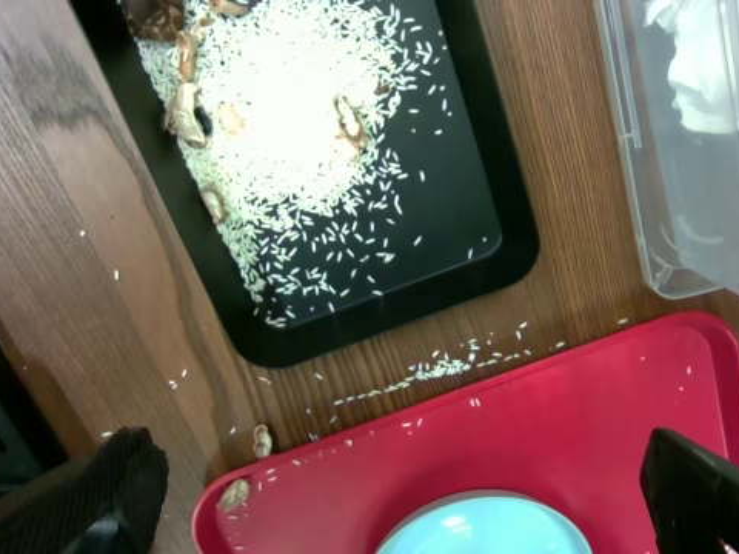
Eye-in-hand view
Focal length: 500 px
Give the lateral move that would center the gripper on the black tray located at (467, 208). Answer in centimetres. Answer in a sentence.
The left/right gap between the gripper fingers and the black tray located at (467, 208) measures 4.0cm right.
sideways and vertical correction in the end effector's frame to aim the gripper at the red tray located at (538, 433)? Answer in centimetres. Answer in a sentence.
Aligning the claw with the red tray located at (538, 433) in the gripper's own frame takes 9.9cm right and 19.3cm down.
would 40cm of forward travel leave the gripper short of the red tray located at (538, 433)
No.
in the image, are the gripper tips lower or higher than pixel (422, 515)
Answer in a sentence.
In the image, the gripper tips appear higher than pixel (422, 515).
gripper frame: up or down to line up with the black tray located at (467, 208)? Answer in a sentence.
In the tool frame, the vertical direction toward the black tray located at (467, 208) is down.
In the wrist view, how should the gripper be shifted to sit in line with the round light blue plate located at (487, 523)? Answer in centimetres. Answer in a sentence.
In the plane perpendicular to the gripper's axis, the tool must move to align with the round light blue plate by 6.2cm right and 25.7cm down.
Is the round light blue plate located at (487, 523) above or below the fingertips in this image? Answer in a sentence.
In the image, the round light blue plate located at (487, 523) is below the fingertips.
